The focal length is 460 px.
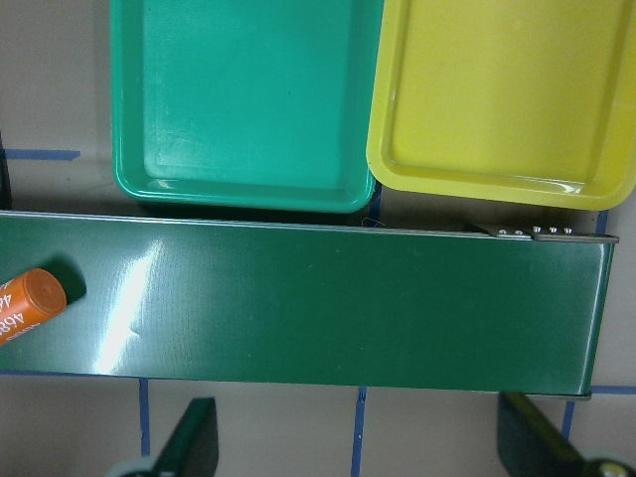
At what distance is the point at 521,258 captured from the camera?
1.358ft

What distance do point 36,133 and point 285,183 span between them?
252 millimetres

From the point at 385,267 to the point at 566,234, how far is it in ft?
0.544

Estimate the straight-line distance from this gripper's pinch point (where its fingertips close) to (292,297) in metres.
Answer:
0.261

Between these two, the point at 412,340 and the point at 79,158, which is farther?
the point at 79,158

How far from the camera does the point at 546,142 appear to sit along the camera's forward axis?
0.460m

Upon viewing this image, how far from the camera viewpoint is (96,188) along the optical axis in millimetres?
470

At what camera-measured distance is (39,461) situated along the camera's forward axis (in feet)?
1.749

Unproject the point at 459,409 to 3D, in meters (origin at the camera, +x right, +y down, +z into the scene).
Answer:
(0.157, 0.193, 0.521)

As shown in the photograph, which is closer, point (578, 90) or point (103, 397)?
point (578, 90)

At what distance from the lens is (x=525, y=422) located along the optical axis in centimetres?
12.5

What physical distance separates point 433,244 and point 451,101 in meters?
0.148

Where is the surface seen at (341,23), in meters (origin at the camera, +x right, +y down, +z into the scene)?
(0.020, -0.204, 0.437)

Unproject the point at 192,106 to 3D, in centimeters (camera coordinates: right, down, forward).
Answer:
(-12.5, -12.9, 45.1)

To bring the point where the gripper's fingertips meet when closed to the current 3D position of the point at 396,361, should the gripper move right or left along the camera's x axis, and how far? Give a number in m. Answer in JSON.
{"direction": "right", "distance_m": 0.059}

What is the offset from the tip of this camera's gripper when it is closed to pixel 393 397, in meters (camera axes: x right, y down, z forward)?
(0.070, 0.119, 0.357)

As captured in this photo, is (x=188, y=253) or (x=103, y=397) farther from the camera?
(x=103, y=397)

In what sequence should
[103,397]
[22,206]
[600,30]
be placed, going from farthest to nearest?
[103,397], [22,206], [600,30]

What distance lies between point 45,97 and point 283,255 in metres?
0.285

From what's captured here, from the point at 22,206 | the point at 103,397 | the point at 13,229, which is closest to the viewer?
the point at 13,229

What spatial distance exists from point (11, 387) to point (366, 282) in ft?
1.370

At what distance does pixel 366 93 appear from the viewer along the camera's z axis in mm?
437

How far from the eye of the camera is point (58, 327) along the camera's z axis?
425mm

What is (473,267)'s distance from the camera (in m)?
0.415

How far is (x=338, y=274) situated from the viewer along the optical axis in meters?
0.415

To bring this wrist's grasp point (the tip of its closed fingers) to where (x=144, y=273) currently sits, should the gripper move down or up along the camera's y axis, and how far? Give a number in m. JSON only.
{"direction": "up", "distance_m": 0.026}
